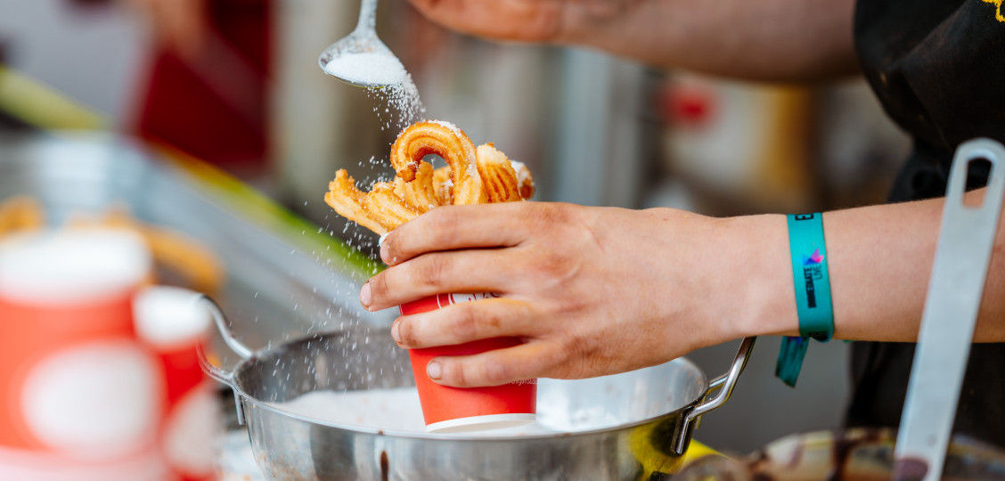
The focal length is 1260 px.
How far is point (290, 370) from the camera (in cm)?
67.2
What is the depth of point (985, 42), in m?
0.68
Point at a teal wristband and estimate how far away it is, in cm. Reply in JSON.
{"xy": [807, 293], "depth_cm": 56.6}
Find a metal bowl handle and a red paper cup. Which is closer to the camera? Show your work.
Metal bowl handle: pixel (230, 344), depth ≈ 66.1 cm
Red paper cup: pixel (468, 399), depth ≈ 59.8 cm
Comparison: 59.8 < 66.1
Closer to the camera: red paper cup
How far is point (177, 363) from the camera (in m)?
0.45
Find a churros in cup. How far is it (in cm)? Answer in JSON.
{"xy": [418, 199], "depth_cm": 62.1}
